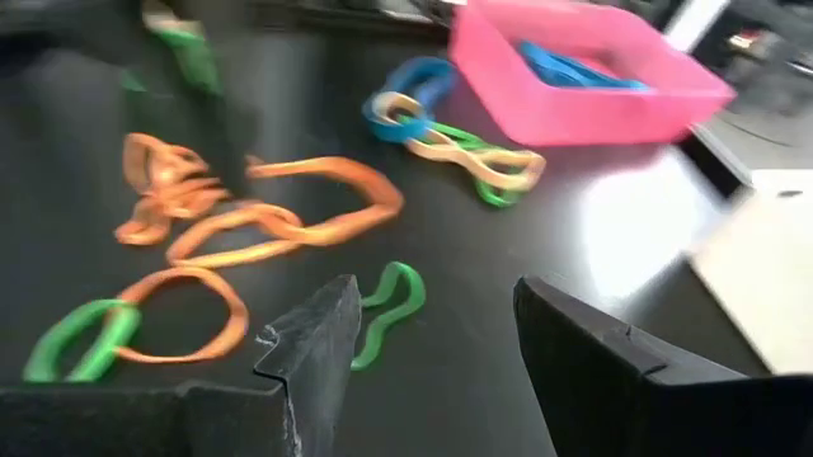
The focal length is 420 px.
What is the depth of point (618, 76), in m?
0.537
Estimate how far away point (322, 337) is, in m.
0.072
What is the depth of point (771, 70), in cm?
248.4
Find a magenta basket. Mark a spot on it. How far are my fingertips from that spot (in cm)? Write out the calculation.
Where the fingertips would meet: at (444, 295), depth ≈ 10.9 cm
Magenta basket: at (546, 114), depth ≈ 36.4 cm
Ahead = object depth - fingertip depth = 36.4 - 10.9 = 25.5 cm
Right of the fingertips ≈ 11.5 cm
Down from the fingertips ≈ -11.6 cm
Distance = √(ahead² + right² + down²) = √(25.5² + 11.5² + (-11.6)²) = 30.3 cm
